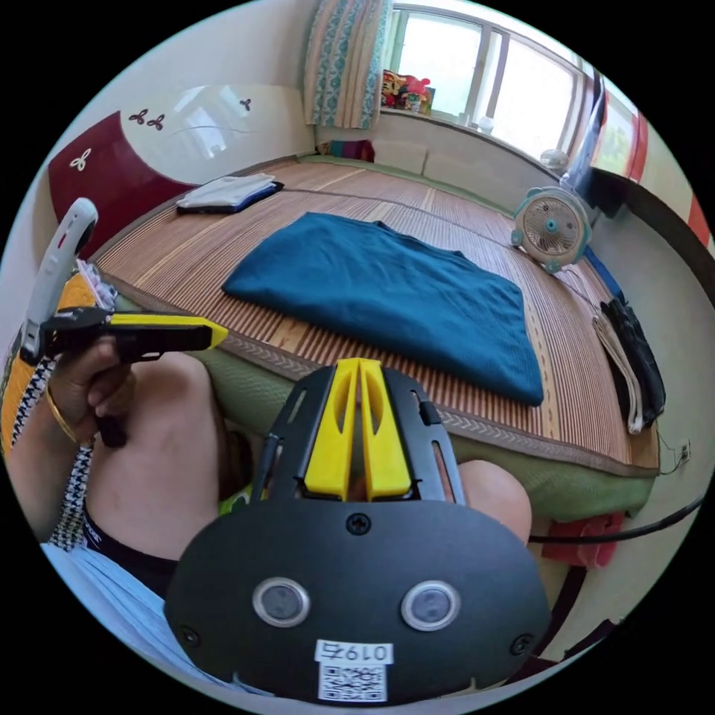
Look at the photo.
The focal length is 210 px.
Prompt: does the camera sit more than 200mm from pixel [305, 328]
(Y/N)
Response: Y

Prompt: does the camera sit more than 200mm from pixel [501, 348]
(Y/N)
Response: Y

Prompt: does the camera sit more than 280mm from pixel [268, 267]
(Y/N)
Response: Y

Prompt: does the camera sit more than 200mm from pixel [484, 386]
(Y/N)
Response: Y

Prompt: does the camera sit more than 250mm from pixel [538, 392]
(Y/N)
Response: Y

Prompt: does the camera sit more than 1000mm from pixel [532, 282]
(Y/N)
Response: N

